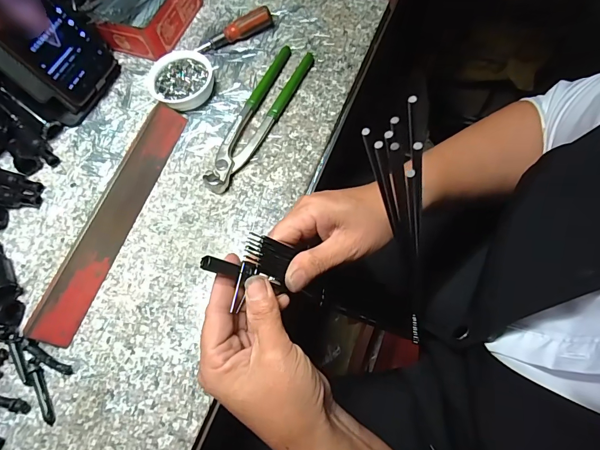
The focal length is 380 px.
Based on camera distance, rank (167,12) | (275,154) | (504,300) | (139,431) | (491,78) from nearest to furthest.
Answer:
(504,300) < (139,431) < (275,154) < (167,12) < (491,78)

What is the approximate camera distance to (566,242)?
0.748 ft

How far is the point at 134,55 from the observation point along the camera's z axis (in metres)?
0.481

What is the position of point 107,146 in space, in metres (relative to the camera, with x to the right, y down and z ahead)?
(-0.220, -0.090, 0.431)

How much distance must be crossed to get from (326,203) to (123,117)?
0.304m

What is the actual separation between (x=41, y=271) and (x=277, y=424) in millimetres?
299

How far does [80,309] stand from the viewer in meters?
0.350

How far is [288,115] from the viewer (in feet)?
1.386

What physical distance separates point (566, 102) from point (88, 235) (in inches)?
17.40

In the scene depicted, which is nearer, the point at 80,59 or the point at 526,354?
the point at 526,354

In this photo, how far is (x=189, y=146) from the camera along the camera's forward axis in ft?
1.374

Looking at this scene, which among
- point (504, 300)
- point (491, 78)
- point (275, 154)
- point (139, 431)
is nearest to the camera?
point (504, 300)

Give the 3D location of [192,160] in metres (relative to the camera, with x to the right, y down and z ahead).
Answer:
(-0.117, -0.071, 0.411)

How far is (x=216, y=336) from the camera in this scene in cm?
24.1

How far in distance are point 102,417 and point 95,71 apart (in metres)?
0.370

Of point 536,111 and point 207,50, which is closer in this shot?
point 536,111

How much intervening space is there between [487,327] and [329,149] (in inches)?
9.15

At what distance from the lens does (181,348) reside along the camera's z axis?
1.093 ft

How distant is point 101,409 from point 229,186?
0.229 metres

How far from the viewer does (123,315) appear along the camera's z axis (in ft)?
1.146

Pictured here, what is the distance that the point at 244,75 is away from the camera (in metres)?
0.453

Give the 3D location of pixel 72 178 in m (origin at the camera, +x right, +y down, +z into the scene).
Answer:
(-0.252, -0.051, 0.417)

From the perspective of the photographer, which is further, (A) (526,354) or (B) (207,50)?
(B) (207,50)
